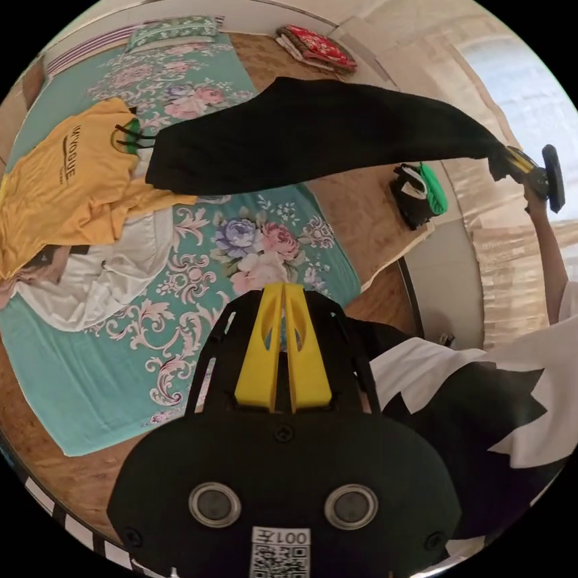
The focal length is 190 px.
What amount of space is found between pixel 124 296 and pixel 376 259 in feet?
3.376

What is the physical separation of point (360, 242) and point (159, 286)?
2.753ft

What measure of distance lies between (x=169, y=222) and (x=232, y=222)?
0.197 metres

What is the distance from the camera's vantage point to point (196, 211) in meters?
0.512

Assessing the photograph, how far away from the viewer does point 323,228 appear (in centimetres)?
75.3

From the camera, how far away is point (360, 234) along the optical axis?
34.18 inches

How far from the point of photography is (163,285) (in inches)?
18.04

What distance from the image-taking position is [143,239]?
425 millimetres

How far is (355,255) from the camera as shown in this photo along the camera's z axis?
0.827m

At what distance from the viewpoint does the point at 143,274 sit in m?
0.404

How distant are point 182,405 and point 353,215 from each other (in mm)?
1026

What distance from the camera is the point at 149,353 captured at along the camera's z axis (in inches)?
16.51

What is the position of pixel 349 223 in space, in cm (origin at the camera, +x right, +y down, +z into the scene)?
(28.2, -30.7, 83.9)

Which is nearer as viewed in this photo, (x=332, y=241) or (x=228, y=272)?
(x=228, y=272)

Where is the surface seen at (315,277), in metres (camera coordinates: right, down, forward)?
(0.096, -0.042, 0.693)

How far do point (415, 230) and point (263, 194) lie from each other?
3.862 feet

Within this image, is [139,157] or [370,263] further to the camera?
[370,263]

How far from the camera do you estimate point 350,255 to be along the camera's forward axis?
813 mm

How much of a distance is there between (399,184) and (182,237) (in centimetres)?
128.2

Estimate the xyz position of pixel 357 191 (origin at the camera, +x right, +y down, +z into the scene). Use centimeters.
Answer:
(36.7, -52.2, 90.9)

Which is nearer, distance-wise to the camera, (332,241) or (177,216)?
(177,216)
